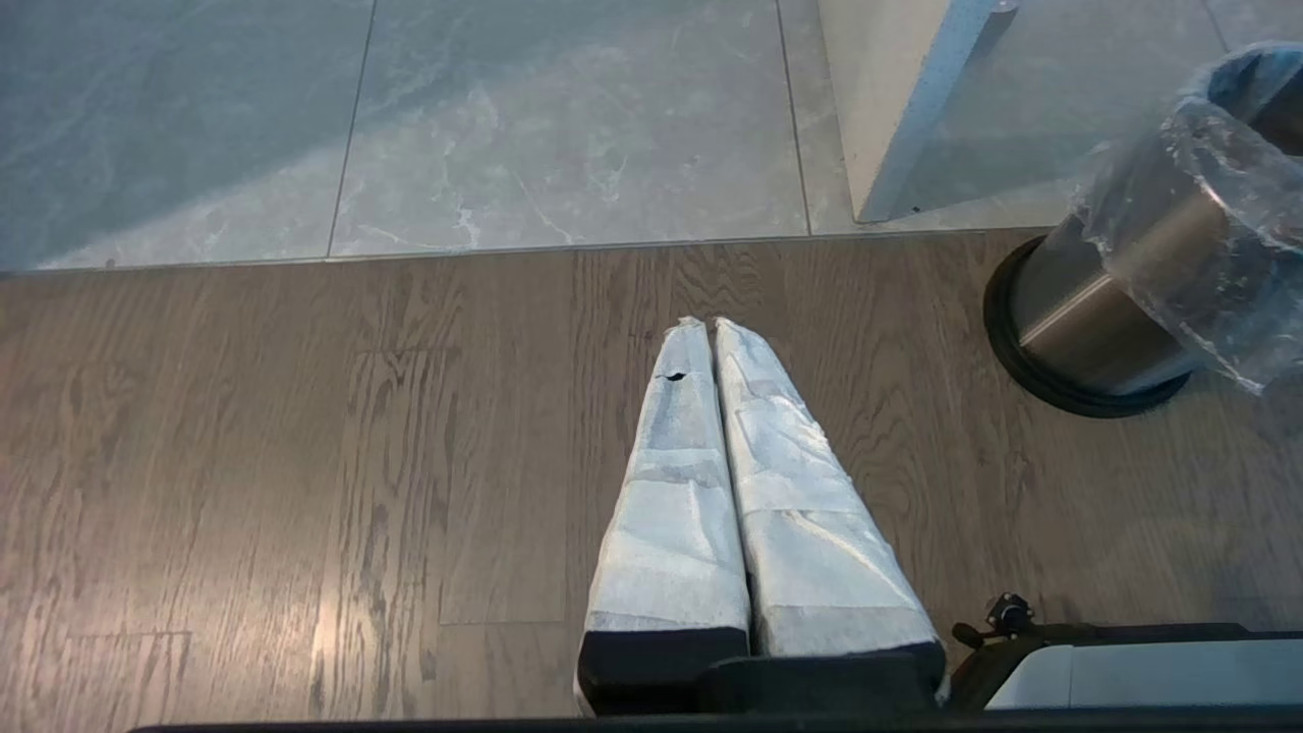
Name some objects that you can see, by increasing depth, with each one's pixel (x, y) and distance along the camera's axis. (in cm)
clear plastic bag: [1198, 219], 49.3 cm
metal trash can: [1183, 254], 51.6 cm

